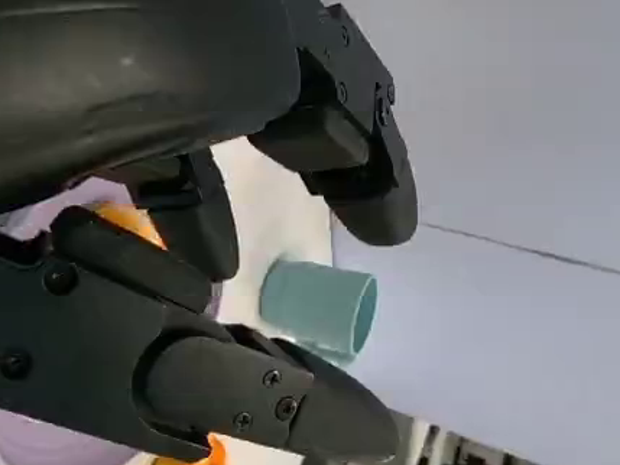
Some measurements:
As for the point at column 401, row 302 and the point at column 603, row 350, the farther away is the point at column 401, row 302.
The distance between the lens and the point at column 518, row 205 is 537 mm.
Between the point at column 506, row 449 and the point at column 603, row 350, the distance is 275 mm.
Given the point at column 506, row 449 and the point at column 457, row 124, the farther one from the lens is the point at column 506, row 449.
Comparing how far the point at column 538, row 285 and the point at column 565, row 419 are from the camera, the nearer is the point at column 538, row 285.
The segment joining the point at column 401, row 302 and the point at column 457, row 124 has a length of 266 mm.
